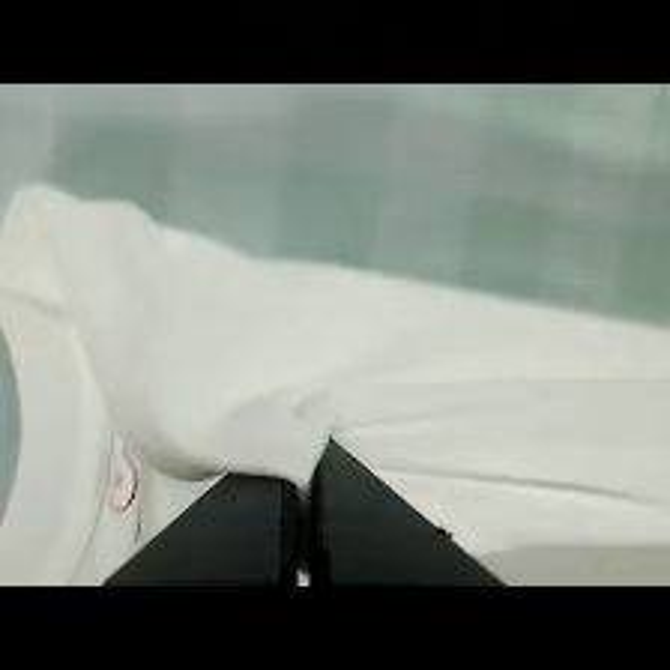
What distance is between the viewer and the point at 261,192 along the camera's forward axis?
0.868 feet

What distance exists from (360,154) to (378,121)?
14mm

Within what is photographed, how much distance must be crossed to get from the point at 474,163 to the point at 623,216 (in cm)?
7.6

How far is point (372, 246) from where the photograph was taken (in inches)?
10.99

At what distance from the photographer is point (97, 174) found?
24.7cm

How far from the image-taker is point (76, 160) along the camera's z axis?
245mm

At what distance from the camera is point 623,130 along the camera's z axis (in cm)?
30.3

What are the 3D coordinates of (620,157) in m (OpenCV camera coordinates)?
(0.131, -0.081, 0.305)

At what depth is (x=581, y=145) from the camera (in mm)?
299

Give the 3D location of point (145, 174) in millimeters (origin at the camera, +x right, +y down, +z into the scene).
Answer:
(-58, -60, 252)

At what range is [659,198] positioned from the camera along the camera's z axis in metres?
0.314

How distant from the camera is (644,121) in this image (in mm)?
306

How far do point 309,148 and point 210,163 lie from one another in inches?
1.47

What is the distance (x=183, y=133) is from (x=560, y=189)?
0.513 feet

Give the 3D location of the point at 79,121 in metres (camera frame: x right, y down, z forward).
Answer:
(-0.079, -0.077, 0.243)

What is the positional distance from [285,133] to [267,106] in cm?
1.1

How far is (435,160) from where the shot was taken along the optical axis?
0.926 feet

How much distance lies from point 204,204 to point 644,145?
191mm
